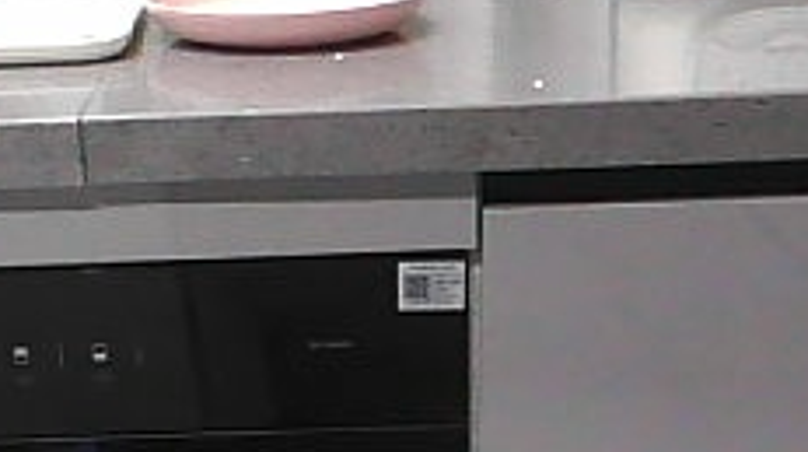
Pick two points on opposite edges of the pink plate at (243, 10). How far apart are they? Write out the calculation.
True size ≈ 17.4 cm
Endpoints: (152, 10), (414, 10)
Size in the image = 414 − 152 = 262 px
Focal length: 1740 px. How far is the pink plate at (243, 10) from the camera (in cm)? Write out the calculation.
Distance = focal length × true size / size in the image = 1740 × 17.4 / 262 = 115.6 cm
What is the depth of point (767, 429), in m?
1.04
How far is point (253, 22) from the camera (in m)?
1.12
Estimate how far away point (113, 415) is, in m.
1.05
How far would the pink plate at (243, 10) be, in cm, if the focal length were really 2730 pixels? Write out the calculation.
Distance = focal length × true size / size in the image = 2730 × 17.4 / 262 = 181.3 cm
